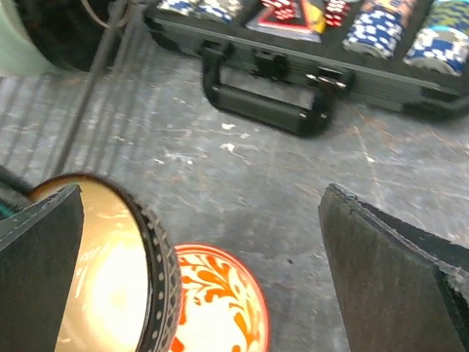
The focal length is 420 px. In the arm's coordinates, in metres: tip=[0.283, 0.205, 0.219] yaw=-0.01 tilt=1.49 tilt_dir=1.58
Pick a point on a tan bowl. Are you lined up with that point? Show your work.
Tan bowl: at (106, 299)
Spot straight below the gripper: (288, 316)
Gap right in the picture ≈ -0.078 m
Gap up in the picture ≈ -0.014 m, after correcting for the viewing angle (in raw pixels, the point is above the landing spot)
Picture right, in the arm's axes = (cos(yaw), sin(yaw)) = (cos(-0.01), sin(-0.01)) = (1.000, -0.010)
Picture up, in the arm's axes = (-sin(yaw), cos(yaw)) = (0.010, 1.000)
Move = gap right × picture right + gap up × picture up = -0.078 × (1.000, -0.010) + (-0.014) × (0.010, 1.000) = (-0.078, -0.013) m
Goal = tip + move = (0.283, 0.205) + (-0.078, -0.013) = (0.205, 0.192) m
Length of the move = √((-0.078)² + (-0.013)²) = 0.079 m
Lined up (within 0.02 m)? 0.079 ≥ 0.02, so no
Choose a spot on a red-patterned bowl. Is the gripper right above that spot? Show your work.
Red-patterned bowl: at (218, 319)
Spot straight below the gripper: (288, 316)
Gap right in the picture ≈ -0.050 m
Gap up in the picture ≈ -0.001 m
Picture right, in the arm's axes = (cos(yaw), sin(yaw)) = (cos(-0.01), sin(-0.01)) = (1.000, -0.010)
Picture up, in the arm's axes = (-sin(yaw), cos(yaw)) = (0.010, 1.000)
Move = gap right × picture right + gap up × picture up = -0.050 × (1.000, -0.010) + (-0.001) × (0.010, 1.000) = (-0.050, -0.001) m
Goal = tip + move = (0.283, 0.205) + (-0.050, -0.001) = (0.233, 0.204) m
Length of the move = √((-0.050)² + (-0.001)²) = 0.050 m
Lined up (within 0.02 m)? 0.050 ≥ 0.02, so no
